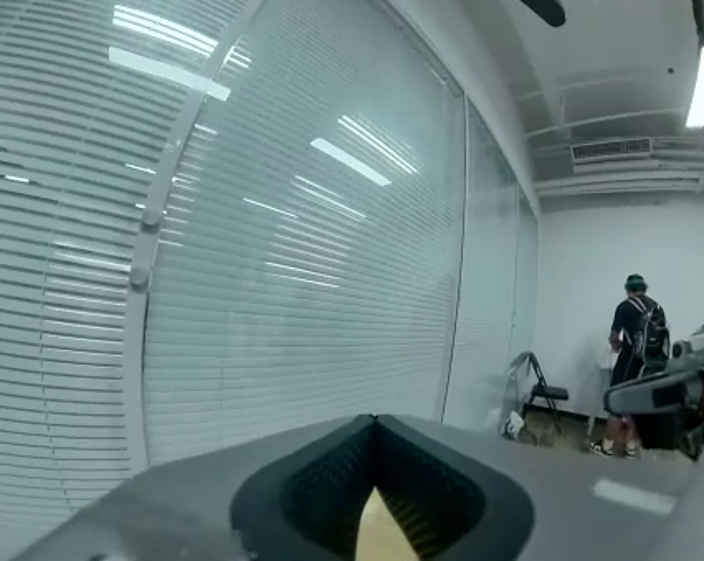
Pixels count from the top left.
The distance between the camera and point (404,324) comes out to 32.4 in.
The depth of point (410,96) is 34.0 in.
The segment joining point (410,96) and point (516,424) has a length of 95.6 in.
Point (412,58) is more remote from the camera than point (299,70) by 13.4 in.
